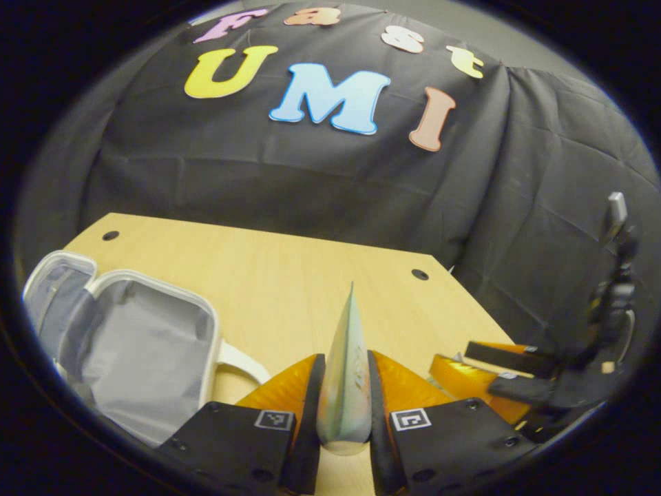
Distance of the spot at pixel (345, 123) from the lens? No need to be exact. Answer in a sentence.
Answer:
The spot at pixel (345, 123) has a depth from the camera of 67 cm.
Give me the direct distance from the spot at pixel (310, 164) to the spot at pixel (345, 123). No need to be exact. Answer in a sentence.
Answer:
The vector from the spot at pixel (310, 164) to the spot at pixel (345, 123) has a length of 21 cm.
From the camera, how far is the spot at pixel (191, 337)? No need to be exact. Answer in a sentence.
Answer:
The z-distance from the camera to the spot at pixel (191, 337) is 26 cm.
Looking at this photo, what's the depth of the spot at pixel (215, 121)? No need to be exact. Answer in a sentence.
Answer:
The camera is separated from the spot at pixel (215, 121) by 58 cm.
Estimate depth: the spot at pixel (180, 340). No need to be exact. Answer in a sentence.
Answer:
The distance between the lens and the spot at pixel (180, 340) is 25 cm.
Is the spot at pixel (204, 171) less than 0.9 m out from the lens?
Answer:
Yes.
